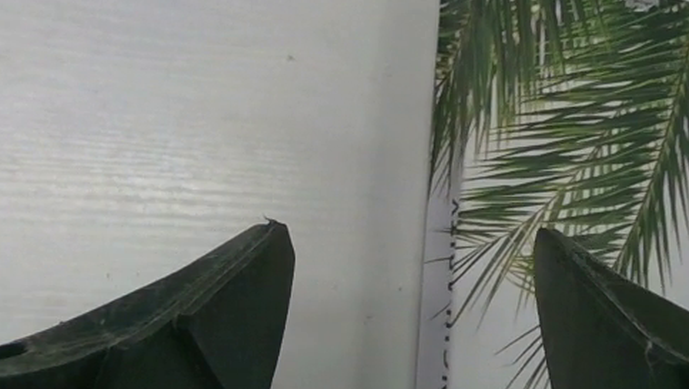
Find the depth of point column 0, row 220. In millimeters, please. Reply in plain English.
Point column 0, row 220 appears at a camera distance of 230 mm.
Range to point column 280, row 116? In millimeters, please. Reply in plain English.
The distance between the lens and point column 280, row 116 is 259 mm.
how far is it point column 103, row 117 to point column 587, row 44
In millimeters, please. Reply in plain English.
distance from point column 103, row 117 to point column 587, row 44 is roughly 199 mm
